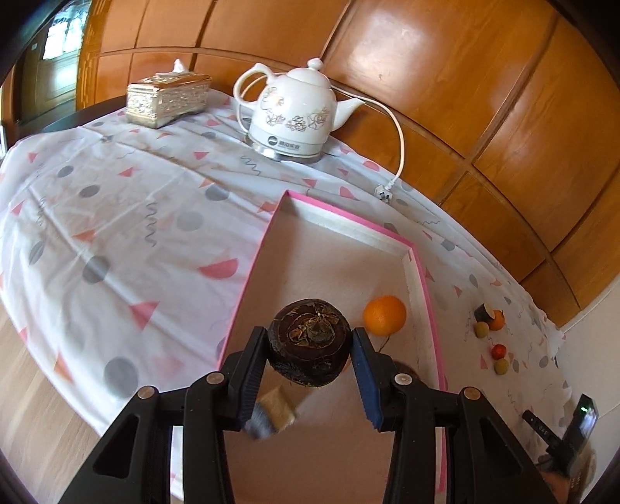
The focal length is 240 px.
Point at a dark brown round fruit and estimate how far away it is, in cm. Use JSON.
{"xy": [310, 341], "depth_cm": 10.5}
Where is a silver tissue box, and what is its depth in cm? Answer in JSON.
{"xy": [167, 99], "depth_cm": 31.2}
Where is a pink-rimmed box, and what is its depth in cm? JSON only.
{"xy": [422, 279], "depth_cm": 26.0}
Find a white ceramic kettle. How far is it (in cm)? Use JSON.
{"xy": [295, 113], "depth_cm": 32.3}
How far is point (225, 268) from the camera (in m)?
0.210
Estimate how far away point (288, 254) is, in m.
0.243
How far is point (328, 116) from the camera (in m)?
0.346
